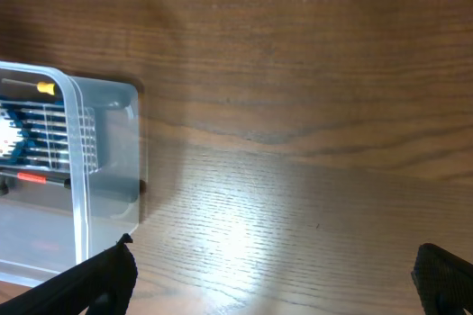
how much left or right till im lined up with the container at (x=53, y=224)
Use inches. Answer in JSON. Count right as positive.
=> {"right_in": -10.7}
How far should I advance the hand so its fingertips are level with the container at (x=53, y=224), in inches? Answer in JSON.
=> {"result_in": 8.6}
